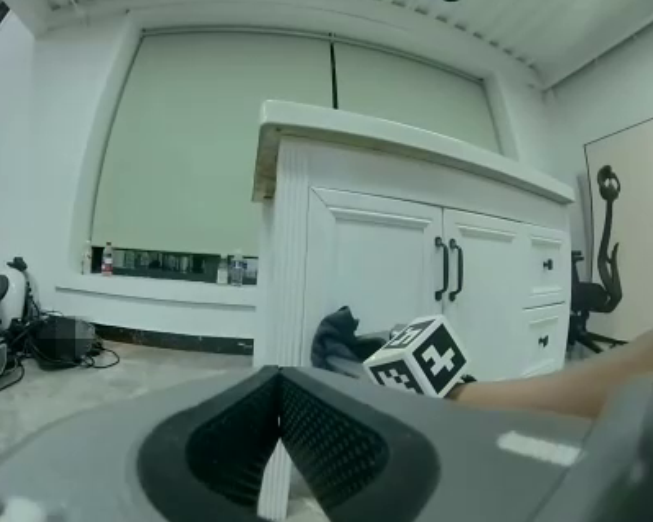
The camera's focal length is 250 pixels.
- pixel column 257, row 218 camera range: 149.4 cm
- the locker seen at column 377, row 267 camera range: 43.4 cm
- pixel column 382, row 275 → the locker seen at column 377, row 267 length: 1.7 cm
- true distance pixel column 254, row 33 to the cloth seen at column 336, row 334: 240.1 cm
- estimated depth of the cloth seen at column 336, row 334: 36.7 cm
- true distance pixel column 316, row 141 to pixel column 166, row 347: 133.4 cm
